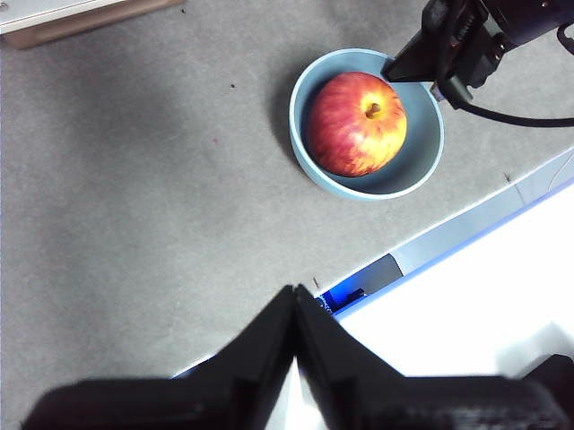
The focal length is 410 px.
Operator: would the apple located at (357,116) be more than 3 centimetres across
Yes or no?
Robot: yes
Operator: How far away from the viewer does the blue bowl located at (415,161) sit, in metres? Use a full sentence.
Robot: The estimated depth of the blue bowl located at (415,161) from the camera is 0.314 metres.
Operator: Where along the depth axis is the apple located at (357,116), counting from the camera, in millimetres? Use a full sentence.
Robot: The camera sees the apple located at (357,116) at a depth of 285 millimetres.
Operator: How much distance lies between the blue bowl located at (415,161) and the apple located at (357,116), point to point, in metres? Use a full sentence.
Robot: From the blue bowl located at (415,161) to the apple located at (357,116) it is 0.063 metres.
